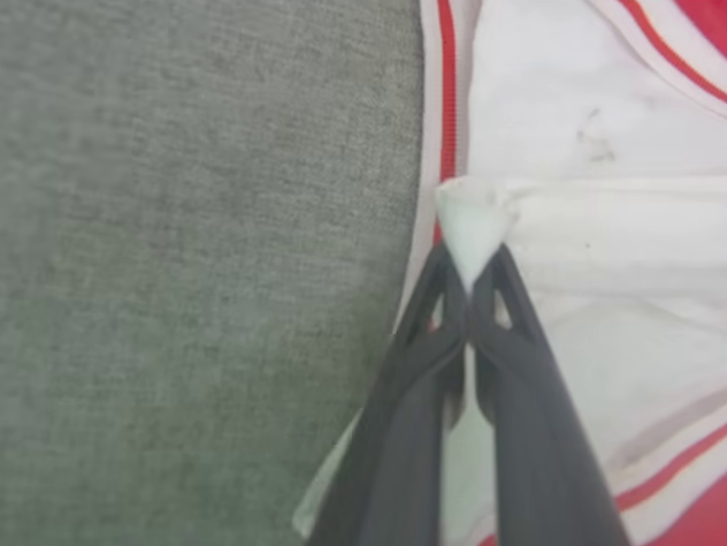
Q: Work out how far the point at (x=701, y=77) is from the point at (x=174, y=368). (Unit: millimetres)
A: 145 mm
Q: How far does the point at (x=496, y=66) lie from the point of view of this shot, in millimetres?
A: 128 mm
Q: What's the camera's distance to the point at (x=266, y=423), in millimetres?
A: 127 mm
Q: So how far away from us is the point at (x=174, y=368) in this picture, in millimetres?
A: 124 mm
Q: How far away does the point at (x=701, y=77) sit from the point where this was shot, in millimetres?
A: 134 mm
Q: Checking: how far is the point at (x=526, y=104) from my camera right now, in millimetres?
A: 129 mm
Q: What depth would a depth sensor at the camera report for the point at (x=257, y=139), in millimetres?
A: 126 mm
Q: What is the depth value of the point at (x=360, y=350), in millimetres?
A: 129 mm
